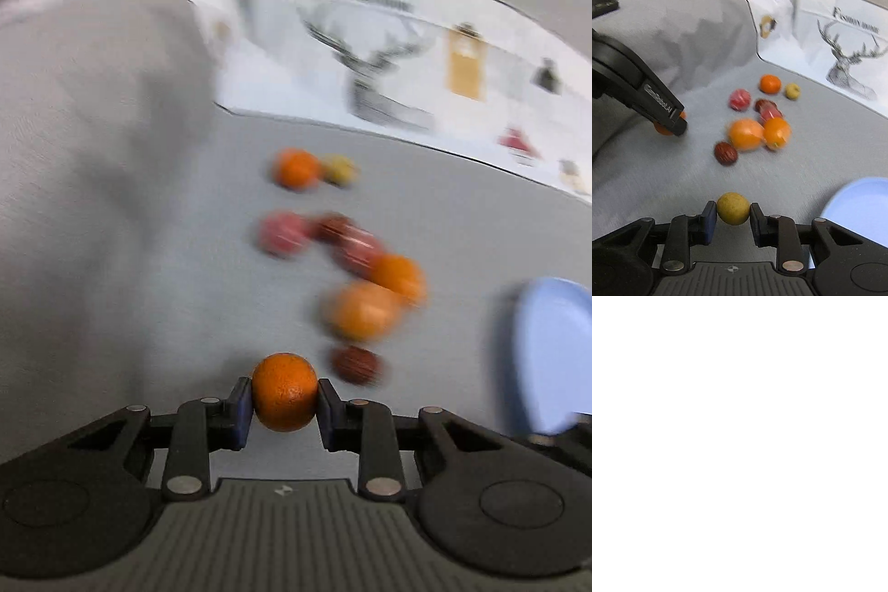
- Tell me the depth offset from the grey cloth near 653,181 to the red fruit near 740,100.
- 3.1 inches.
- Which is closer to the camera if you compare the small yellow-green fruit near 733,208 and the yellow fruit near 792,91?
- The small yellow-green fruit.
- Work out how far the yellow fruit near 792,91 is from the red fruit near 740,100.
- 3.8 inches.
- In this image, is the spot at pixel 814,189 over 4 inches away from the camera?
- Yes.
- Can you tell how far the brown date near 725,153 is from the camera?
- 8.7 inches.
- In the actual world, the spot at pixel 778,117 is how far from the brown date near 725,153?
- 3.7 inches.
